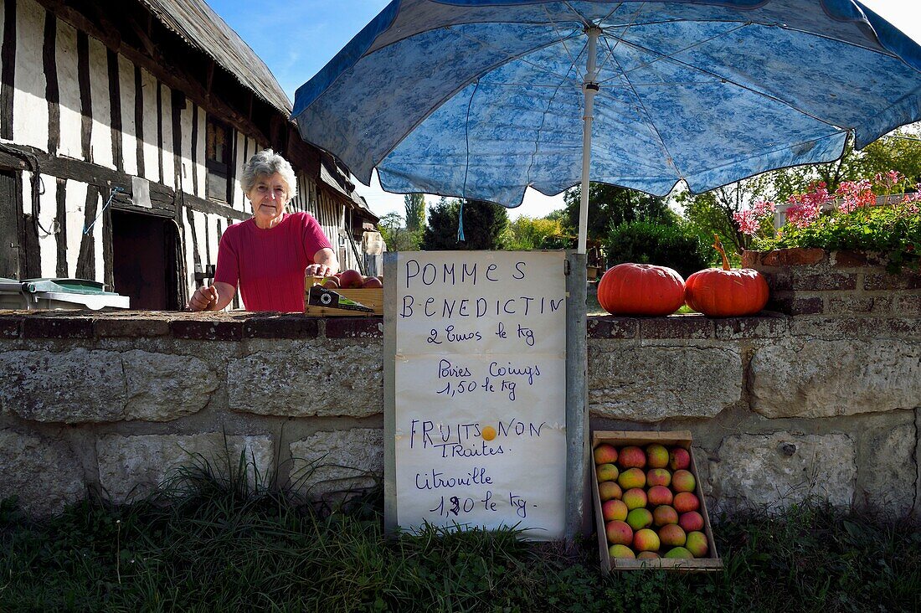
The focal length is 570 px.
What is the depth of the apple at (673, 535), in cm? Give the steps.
Edges: (658, 535), (686, 535)
True span ≈ 9.9 cm
Span in pixels = 686 - 658 = 28 px
Depth = focal length · true span / span in pixels = 570 · 9.9 / 28 = 201.5 cm
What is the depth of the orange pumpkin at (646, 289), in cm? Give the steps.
Edges: (597, 288), (685, 292)
True span ≈ 36.6 cm
Span in pixels = √((685 - 597)² + (292 - 288)²) = 88 px
Depth = focal length · true span / span in pixels = 570 · 36.6 / 88 = 237.1 cm
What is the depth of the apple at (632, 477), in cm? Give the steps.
Edges: (618, 478), (646, 478)
True span ≈ 10.5 cm
Span in pixels = 646 - 618 = 28 px
Depth = focal length · true span / span in pixels = 570 · 10.5 / 28 = 213.8 cm
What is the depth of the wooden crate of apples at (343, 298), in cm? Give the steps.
Edges: (304, 296), (383, 296)
True span ≈ 31.3 cm
Span in pixels = 383 - 304 = 79 px
Depth = focal length · true span / span in pixels = 570 · 31.3 / 79 = 225.8 cm
